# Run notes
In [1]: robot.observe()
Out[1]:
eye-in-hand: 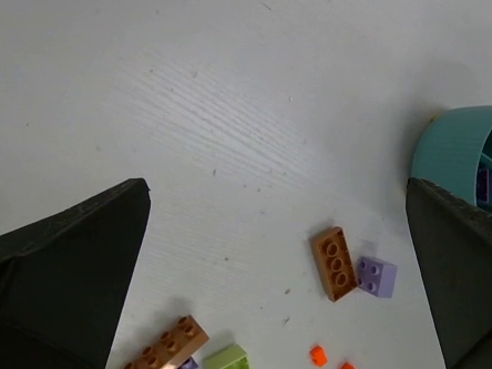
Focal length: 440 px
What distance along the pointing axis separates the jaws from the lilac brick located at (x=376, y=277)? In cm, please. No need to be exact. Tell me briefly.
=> The lilac brick located at (x=376, y=277): 8cm.
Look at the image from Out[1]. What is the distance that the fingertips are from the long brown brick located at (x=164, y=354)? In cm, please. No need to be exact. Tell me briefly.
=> 23cm from the fingertips.
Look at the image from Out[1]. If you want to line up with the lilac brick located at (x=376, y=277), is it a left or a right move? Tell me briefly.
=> Right for the lilac brick located at (x=376, y=277).
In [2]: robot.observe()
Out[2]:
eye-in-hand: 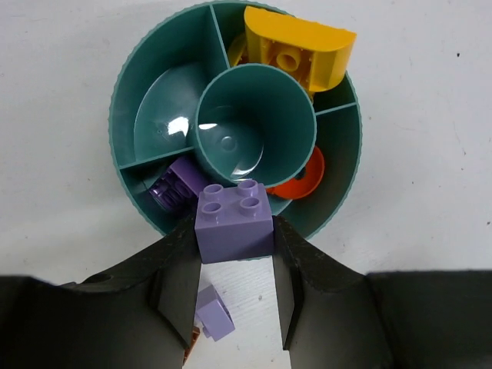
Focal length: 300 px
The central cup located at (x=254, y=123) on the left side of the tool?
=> No.
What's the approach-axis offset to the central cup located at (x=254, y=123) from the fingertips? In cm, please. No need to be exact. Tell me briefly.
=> Something like 10cm.
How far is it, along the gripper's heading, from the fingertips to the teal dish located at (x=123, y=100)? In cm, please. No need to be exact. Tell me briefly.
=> Close to 7cm.
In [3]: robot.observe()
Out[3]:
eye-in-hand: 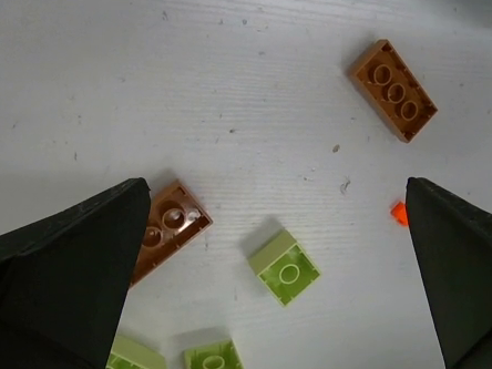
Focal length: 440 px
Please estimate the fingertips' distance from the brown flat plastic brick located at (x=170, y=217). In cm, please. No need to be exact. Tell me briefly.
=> 12cm away.
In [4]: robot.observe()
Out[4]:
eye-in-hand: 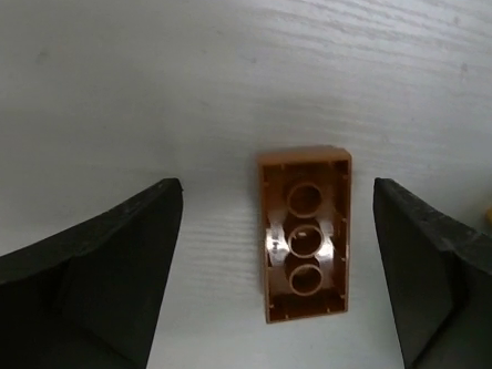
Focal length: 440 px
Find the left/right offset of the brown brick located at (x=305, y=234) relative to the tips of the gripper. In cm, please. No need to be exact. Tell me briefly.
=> Maybe 1cm right.
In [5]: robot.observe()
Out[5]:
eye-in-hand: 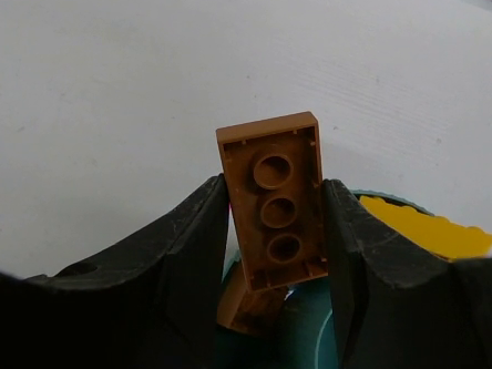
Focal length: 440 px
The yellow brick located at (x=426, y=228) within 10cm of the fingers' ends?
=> Yes.
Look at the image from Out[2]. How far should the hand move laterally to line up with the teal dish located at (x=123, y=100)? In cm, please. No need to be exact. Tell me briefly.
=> Best guess: 7cm left.
